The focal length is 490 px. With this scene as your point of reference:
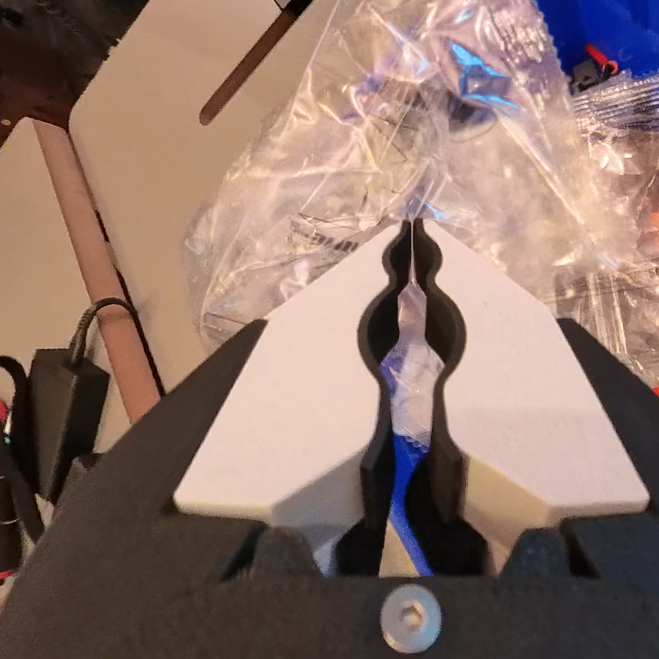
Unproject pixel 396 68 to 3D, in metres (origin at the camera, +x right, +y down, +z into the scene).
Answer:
(0.023, -0.086, 0.151)

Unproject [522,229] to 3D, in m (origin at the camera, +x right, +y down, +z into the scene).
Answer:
(0.063, -0.033, 0.147)

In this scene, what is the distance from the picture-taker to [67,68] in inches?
82.20

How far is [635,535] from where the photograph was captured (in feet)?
0.188

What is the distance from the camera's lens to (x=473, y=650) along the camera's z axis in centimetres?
4.9

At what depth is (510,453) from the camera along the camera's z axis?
68 mm

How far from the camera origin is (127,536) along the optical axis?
6.8 centimetres

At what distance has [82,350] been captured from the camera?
445 millimetres

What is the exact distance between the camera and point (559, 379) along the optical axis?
7.8cm

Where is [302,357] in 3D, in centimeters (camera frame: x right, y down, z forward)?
(-0.3, 0.4, 8.9)

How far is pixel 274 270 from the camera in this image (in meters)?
0.164

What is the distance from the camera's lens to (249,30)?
409 millimetres
